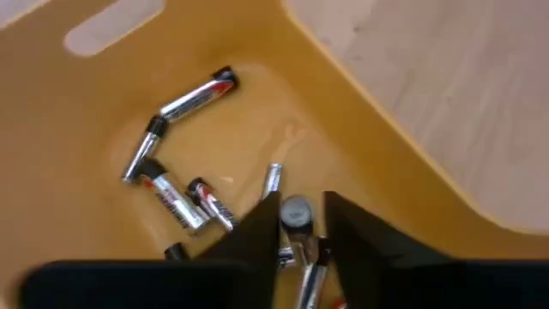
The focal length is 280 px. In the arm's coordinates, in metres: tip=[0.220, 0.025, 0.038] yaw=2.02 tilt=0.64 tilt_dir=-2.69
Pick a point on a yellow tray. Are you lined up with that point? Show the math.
Yellow tray: pixel (403, 163)
Going straight down, the gripper lands at: (294, 217)
Offset right in the picture ≈ 0.052 m
Offset up in the picture ≈ 0.024 m
Picture right, in the arm's axes = (cos(yaw), sin(yaw)) = (cos(2.02), sin(2.02)) = (-0.434, 0.901)
Picture up, in the arm's axes = (-sin(yaw), cos(yaw)) = (-0.901, -0.434)
Move = offset right × picture right + offset up × picture up = 0.052 × (-0.434, 0.901) + 0.024 × (-0.901, -0.434) = (-0.044, 0.036) m
Target = tip + move = (0.220, 0.025) + (-0.044, 0.036) = (0.176, 0.061) m
Length of the move = √((-0.044)² + 0.036²) = 0.057 m
Lined up (within 0.02 m)? 0.057 ≥ 0.02, so no
